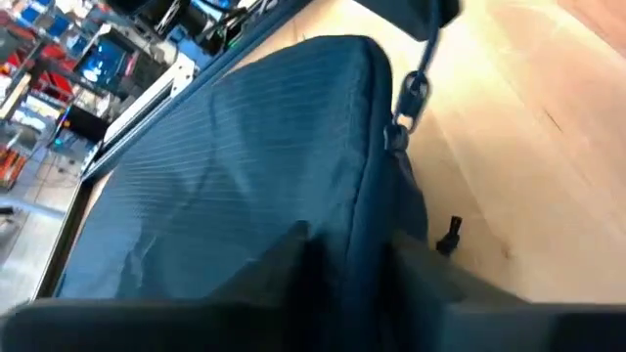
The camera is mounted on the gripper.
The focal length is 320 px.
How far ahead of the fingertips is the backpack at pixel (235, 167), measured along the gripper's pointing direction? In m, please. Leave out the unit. 0.090
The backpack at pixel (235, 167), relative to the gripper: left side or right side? left
